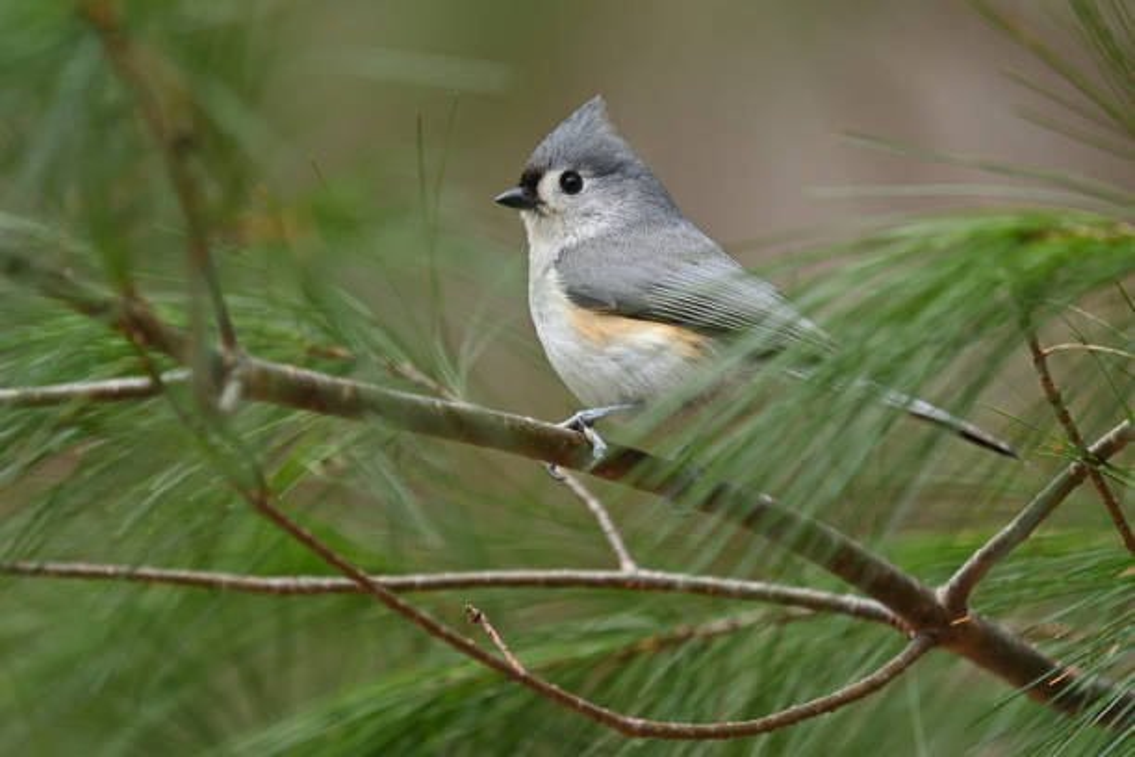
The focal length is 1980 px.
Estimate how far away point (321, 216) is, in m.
0.313
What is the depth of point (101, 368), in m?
0.351
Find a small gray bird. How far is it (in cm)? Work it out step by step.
Position in the image: (644, 282)
Endpoints: (510, 190), (1015, 453)
Size in the image = sqrt((1015 - 510)^2 + (453 - 190)^2) = 569 px
Physical size ≈ 14.2 cm
Depth = focal length * physical size / size in the image = 1980 * 14.2 / 569 = 49.4 cm
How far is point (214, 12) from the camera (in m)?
0.295
